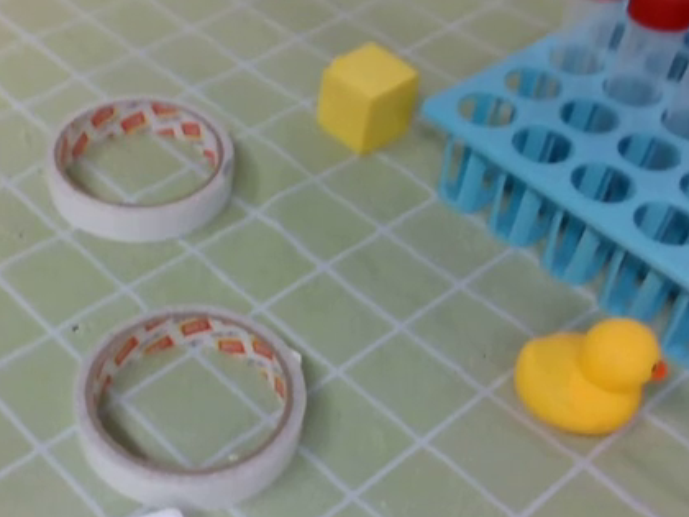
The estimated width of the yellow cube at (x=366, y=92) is 6 centimeters.
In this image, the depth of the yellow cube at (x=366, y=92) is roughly 52 centimeters.
